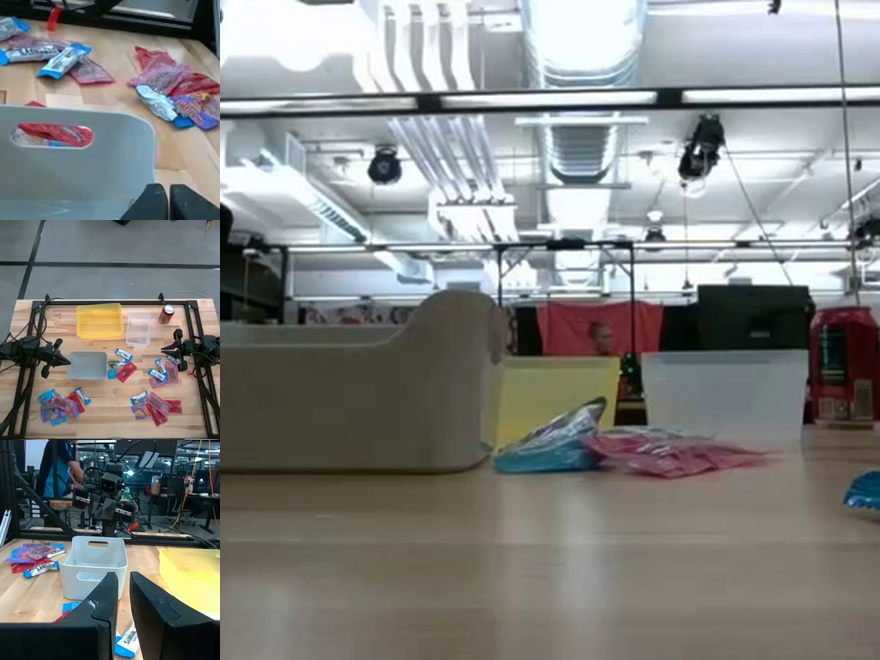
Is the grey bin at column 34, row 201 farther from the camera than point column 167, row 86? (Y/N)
N.

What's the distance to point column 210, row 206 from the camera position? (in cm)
8.8 cm.

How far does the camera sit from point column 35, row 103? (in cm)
44.1 cm.

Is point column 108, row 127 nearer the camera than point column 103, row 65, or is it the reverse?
Point column 108, row 127.

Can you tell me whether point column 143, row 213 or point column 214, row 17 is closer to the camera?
Point column 143, row 213.

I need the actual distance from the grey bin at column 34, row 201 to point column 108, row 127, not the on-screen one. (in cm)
8.2 cm.

